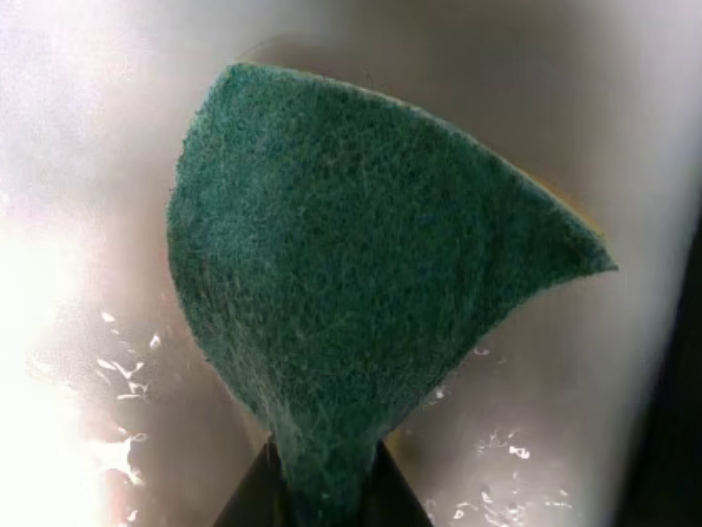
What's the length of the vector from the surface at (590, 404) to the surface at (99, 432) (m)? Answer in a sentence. In the real scene, the surface at (590, 404) and the surface at (99, 432) are separated by 0.09 meters, point to point.
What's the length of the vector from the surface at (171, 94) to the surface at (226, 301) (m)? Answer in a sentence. In the real scene, the surface at (171, 94) and the surface at (226, 301) are separated by 0.05 meters, point to point.
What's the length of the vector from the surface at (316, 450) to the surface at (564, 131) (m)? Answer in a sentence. In the real scene, the surface at (316, 450) and the surface at (564, 131) are separated by 0.07 meters, point to point.
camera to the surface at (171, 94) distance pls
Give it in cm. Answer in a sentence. The camera is separated from the surface at (171, 94) by 10 centimeters.
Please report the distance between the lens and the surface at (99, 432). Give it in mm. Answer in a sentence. Relative to the camera, the surface at (99, 432) sits at a depth of 101 millimeters.
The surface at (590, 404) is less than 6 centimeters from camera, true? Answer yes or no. no
